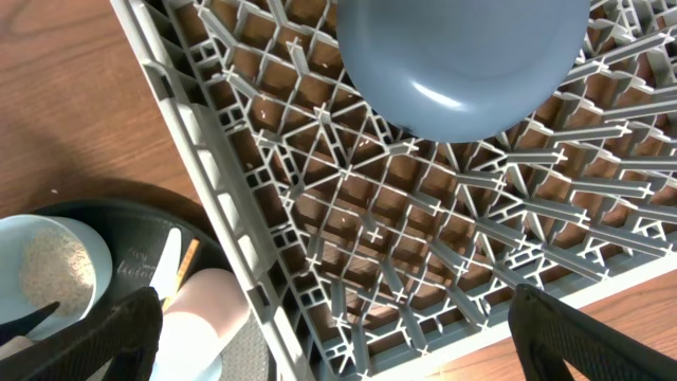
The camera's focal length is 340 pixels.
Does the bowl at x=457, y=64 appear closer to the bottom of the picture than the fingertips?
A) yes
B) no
B)
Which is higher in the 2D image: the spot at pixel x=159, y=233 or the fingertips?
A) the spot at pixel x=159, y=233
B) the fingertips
A)
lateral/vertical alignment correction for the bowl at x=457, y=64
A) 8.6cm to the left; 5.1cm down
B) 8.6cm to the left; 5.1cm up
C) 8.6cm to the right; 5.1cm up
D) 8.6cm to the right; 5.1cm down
C)
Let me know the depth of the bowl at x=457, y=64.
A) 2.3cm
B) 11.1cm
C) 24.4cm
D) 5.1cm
C)
